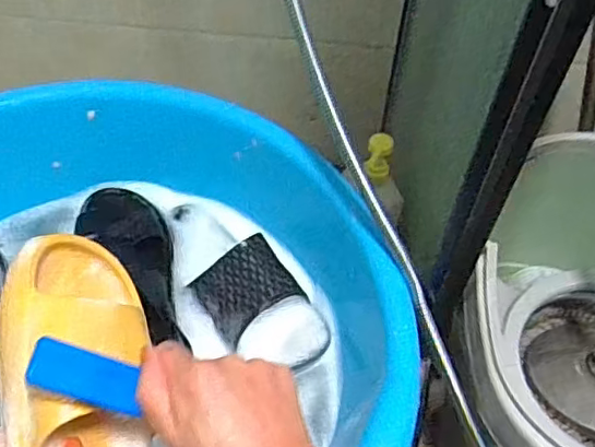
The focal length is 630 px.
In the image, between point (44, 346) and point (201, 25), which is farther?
point (201, 25)

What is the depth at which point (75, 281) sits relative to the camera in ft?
1.405

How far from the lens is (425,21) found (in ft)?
2.607

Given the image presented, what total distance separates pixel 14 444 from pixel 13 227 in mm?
408

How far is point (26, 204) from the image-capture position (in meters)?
0.734

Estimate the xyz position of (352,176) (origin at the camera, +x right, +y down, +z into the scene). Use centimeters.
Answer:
(4.9, -4.2, 59.4)

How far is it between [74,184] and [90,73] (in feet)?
1.202

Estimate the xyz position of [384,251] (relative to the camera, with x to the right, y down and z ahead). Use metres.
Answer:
(0.078, 0.027, 0.579)

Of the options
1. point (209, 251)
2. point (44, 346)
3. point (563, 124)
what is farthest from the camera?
point (563, 124)

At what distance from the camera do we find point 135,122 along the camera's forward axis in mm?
714

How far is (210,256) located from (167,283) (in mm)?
65

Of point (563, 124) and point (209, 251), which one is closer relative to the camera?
point (209, 251)

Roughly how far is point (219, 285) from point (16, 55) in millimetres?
658

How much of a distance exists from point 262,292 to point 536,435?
0.957ft

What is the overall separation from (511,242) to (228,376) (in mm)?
754

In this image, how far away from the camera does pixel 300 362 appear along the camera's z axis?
605 mm

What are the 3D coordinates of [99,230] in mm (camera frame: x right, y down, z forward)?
(-217, 8, 676)

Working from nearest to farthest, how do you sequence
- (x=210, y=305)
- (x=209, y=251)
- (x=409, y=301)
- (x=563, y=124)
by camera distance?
1. (x=409, y=301)
2. (x=210, y=305)
3. (x=209, y=251)
4. (x=563, y=124)

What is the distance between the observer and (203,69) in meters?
1.022

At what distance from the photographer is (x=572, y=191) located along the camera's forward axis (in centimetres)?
89.2

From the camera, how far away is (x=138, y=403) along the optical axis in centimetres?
34.8

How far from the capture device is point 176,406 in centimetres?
33.5

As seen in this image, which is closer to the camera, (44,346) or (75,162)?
(44,346)
